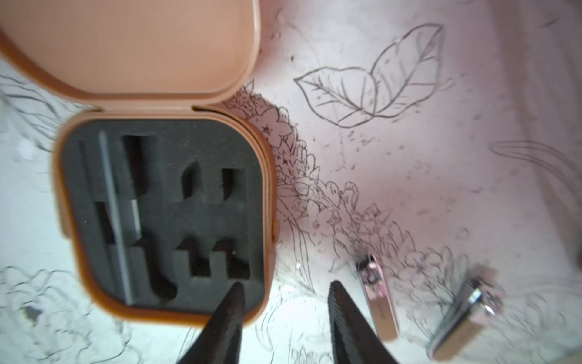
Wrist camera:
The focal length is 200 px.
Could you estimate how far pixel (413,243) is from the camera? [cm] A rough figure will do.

11 cm.

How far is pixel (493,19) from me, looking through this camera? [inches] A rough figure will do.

3 in.

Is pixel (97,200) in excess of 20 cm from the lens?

No.

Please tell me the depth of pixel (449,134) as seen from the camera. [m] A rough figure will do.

0.10 m.

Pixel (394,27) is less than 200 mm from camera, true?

Yes.

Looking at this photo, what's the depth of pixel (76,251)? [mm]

108 mm.

